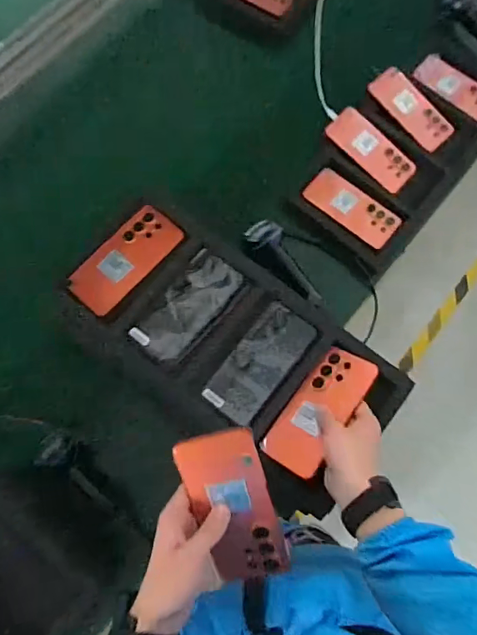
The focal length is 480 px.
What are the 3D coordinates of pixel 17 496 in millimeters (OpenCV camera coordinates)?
(-306, 248, 665)

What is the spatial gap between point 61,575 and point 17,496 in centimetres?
12.2

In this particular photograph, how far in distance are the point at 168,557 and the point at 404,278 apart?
156.2 centimetres

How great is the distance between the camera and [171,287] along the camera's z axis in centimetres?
68.9

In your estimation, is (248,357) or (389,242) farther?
(389,242)

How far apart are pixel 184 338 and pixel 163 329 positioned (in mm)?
34

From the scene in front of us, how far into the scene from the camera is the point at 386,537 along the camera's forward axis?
462 millimetres

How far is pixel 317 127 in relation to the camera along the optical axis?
906 mm

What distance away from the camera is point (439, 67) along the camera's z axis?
0.969 meters

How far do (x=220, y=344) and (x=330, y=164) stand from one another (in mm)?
452

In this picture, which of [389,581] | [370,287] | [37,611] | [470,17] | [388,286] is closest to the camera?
[389,581]

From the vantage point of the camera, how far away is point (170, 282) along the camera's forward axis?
2.269 ft

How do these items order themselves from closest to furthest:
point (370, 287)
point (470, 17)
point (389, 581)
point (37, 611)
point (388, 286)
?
1. point (389, 581)
2. point (37, 611)
3. point (370, 287)
4. point (470, 17)
5. point (388, 286)

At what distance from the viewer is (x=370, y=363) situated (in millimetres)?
629

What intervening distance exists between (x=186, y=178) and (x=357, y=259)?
38.4 cm

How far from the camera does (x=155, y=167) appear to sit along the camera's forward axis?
99.9 cm

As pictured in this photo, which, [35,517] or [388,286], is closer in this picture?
[35,517]

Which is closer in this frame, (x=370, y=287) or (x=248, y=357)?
(x=248, y=357)

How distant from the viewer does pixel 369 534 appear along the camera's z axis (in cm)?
48.3

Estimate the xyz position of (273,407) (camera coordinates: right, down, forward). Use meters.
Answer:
(0.047, 0.121, 0.641)

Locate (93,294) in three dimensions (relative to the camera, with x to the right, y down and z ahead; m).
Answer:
(-0.209, -0.033, 0.692)

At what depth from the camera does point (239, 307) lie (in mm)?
674

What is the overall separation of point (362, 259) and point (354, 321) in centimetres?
11.2
